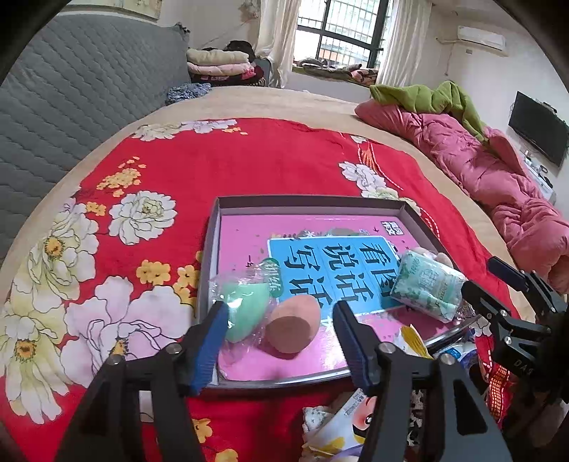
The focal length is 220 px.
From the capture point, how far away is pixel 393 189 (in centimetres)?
40.4

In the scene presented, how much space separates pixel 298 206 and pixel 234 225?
9.2cm

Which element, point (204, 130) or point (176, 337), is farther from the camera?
point (204, 130)

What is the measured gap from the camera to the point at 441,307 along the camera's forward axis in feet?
0.555

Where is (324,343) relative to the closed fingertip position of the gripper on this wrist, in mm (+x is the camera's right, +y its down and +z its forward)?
(38, 49, 48)

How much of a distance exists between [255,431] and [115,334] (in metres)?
0.143

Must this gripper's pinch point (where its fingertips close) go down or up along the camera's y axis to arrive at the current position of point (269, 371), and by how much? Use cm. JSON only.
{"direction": "down", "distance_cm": 6.4}

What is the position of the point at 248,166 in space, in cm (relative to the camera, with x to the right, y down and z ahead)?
(-6.1, -14.9, 37.4)

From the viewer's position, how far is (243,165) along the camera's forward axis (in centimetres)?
37.5

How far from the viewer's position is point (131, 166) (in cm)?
32.7

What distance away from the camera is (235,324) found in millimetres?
155

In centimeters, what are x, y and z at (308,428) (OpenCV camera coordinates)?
(1.8, 12.5, 11.3)

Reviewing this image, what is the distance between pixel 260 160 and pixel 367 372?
398 mm

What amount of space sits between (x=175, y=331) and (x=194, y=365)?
0.115 metres

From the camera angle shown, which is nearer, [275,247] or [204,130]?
[275,247]

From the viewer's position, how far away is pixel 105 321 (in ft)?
0.492

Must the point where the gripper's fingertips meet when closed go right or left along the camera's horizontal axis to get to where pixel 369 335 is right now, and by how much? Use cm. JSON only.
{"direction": "right", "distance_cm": 3.7}

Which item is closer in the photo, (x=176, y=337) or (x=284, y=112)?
(x=176, y=337)

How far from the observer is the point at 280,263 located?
23.9cm

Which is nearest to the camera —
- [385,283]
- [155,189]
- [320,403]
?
[320,403]

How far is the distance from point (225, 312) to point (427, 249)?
296 millimetres

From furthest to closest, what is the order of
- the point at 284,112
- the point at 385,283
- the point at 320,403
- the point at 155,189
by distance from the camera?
the point at 284,112
the point at 155,189
the point at 385,283
the point at 320,403

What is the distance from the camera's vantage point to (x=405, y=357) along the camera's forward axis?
66 mm

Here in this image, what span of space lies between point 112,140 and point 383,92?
1.107 meters

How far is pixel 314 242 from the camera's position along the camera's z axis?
0.268 meters

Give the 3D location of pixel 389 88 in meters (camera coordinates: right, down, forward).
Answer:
(0.497, -0.741, 0.714)

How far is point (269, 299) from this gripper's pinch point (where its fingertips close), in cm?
3.9
